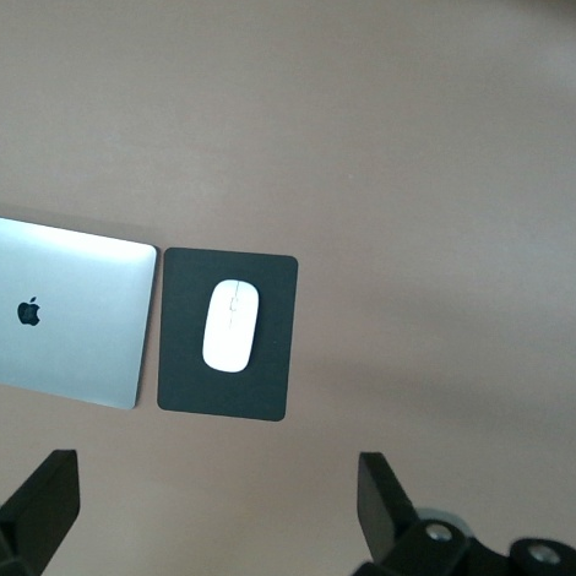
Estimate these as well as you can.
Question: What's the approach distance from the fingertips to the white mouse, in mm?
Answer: 401

